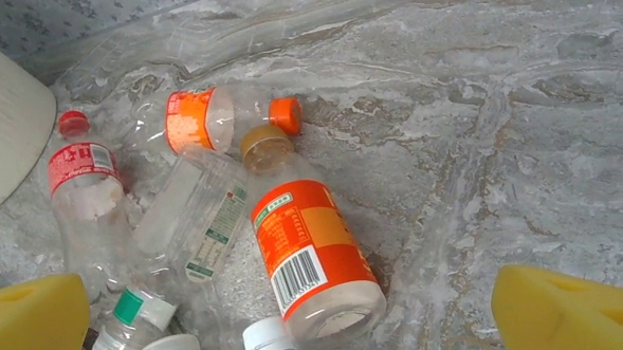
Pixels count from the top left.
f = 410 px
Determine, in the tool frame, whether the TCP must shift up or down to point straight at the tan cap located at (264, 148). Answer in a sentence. The gripper should go down.
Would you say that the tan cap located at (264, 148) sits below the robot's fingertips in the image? No.
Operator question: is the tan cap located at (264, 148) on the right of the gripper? no
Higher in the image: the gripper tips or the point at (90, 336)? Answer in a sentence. The gripper tips are higher in the image.
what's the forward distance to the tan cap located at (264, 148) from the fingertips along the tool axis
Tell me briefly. Roughly 21.0 cm.
